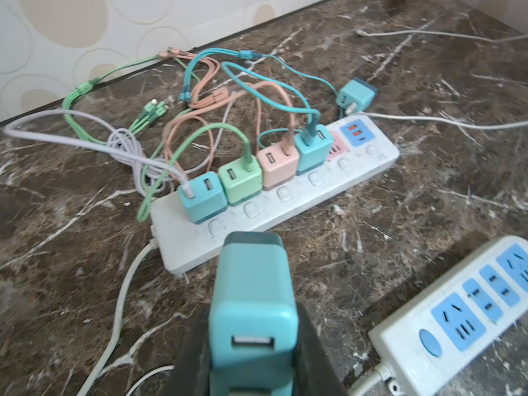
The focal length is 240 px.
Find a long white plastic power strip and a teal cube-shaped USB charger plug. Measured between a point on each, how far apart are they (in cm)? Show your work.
Long white plastic power strip: pixel (446, 325), depth ~ 21.5 cm
Teal cube-shaped USB charger plug: pixel (208, 203), depth ~ 23.4 cm
Gap across the image ~ 23.5 cm
Depth gap = 23.4 - 21.5 = 1.9 cm
Total distance = sqrt(gap across the image**2 + depth gap**2) = sqrt(23.5**2 + 1.9**2) = 23.6 cm
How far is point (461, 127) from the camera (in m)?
0.357
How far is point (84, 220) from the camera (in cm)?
29.8
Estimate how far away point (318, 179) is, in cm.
28.4
